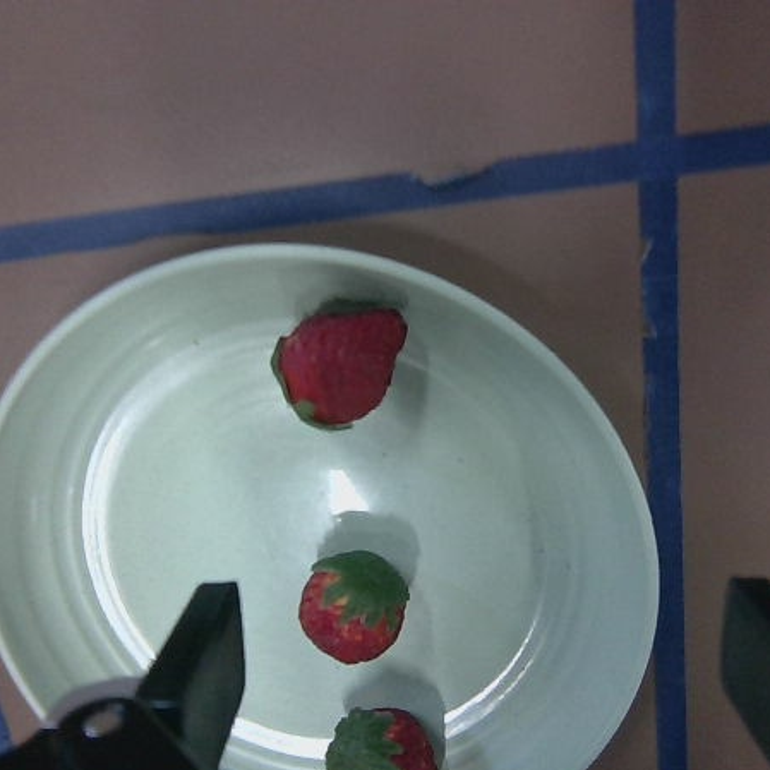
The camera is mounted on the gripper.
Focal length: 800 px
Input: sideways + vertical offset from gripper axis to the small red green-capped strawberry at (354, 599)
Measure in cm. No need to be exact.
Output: 3 left, 3 down
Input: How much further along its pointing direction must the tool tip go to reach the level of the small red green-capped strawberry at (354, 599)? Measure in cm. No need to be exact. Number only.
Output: 6
